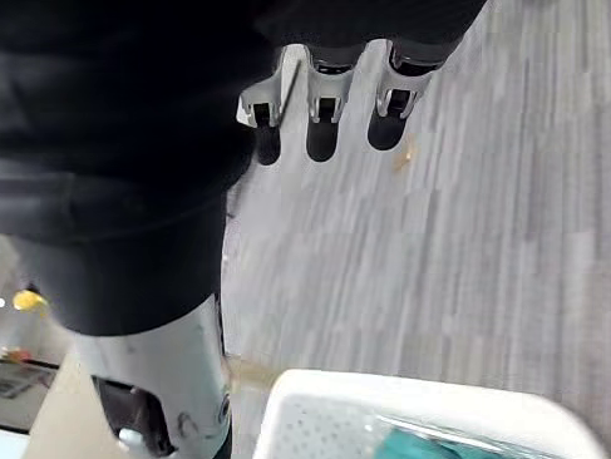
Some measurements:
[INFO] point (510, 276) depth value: 83.4 cm
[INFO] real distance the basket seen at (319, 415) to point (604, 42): 95.7 cm
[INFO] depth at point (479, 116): 110.3 cm
